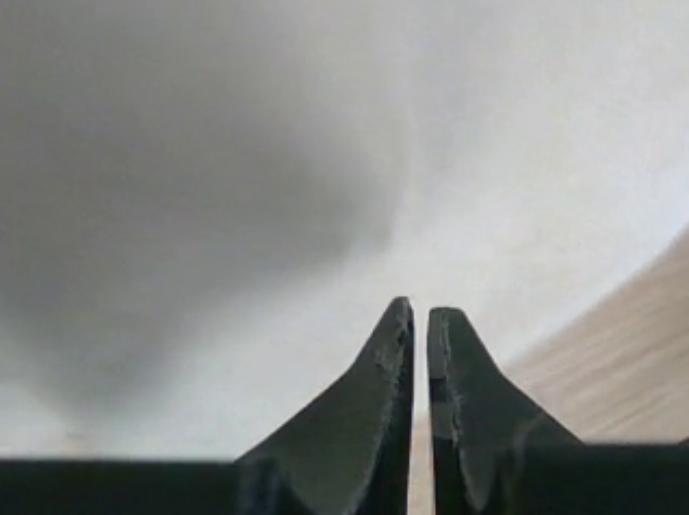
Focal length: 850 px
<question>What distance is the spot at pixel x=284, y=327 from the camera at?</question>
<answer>19.5 cm</answer>
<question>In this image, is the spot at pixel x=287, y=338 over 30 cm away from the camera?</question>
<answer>no</answer>
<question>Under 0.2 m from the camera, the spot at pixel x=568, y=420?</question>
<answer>no</answer>
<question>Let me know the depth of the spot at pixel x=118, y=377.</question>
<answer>17.8 cm</answer>
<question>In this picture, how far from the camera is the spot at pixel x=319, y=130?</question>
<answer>16.3 cm</answer>
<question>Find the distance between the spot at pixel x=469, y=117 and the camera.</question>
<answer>18.0 cm</answer>
